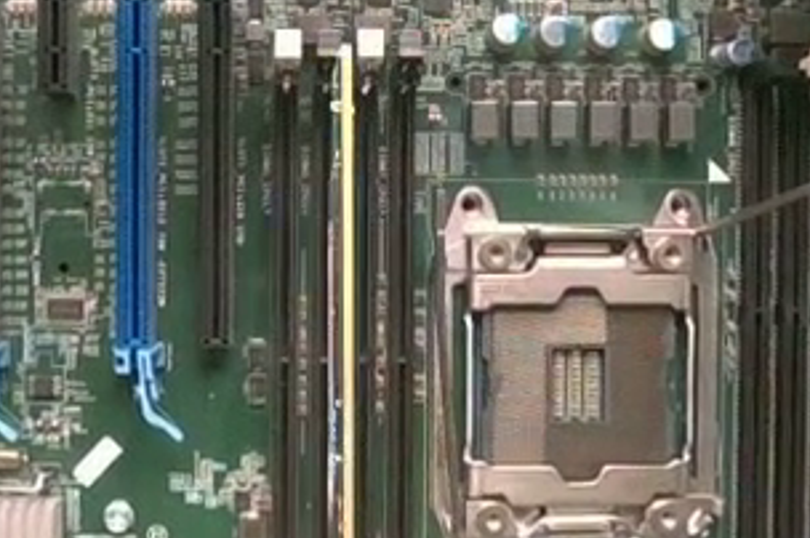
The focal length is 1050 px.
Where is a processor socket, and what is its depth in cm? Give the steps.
Pixel: (576, 363)
Endpoints: (443, 380), (715, 380)
Size in pixels = 715 − 443 = 272 px
Actual size ≈ 7.3 cm
Depth = focal length × actual size ÷ size in pixels = 1050 × 7.3 ÷ 272 = 28.2 cm
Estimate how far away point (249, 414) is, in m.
0.279
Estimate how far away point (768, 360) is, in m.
0.280
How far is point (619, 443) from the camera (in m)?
0.278
